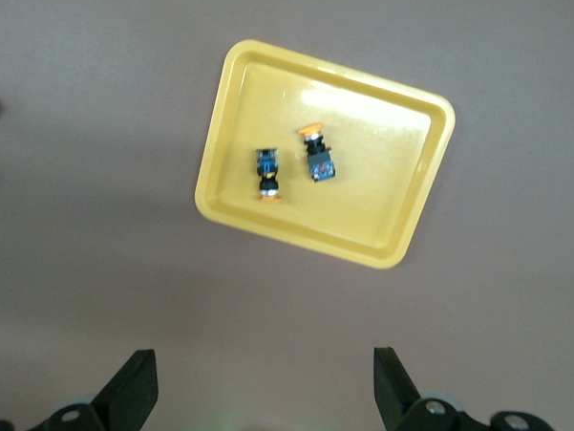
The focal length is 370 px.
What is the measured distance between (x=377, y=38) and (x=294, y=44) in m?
0.116

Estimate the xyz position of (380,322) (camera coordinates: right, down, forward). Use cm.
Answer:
(15.6, 17.9, 61.3)

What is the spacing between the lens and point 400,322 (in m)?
0.611

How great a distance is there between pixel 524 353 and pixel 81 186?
0.781m

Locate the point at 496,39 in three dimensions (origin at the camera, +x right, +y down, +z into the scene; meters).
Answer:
(0.286, -0.241, 0.501)

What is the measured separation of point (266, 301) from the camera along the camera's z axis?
62.0 cm

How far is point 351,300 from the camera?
608 millimetres

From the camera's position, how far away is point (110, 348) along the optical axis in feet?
2.182

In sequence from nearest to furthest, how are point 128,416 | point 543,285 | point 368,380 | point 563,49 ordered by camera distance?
point 128,416
point 563,49
point 543,285
point 368,380

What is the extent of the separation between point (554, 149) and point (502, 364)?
0.359 meters

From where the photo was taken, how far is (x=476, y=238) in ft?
1.862

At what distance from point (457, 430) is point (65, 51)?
66.2 centimetres

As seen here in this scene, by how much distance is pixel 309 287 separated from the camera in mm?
608

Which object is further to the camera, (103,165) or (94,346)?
(94,346)

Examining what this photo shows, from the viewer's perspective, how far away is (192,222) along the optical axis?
59.8 cm

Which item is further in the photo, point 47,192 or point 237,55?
point 47,192

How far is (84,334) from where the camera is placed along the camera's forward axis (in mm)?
662

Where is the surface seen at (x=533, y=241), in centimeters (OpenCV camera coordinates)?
(37.9, 4.0, 56.1)

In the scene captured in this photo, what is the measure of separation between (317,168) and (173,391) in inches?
19.20

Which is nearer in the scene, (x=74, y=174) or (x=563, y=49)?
(x=563, y=49)

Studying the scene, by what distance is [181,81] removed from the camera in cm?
54.9

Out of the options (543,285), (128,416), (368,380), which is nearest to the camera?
(128,416)

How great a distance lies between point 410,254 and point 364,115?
0.747 feet
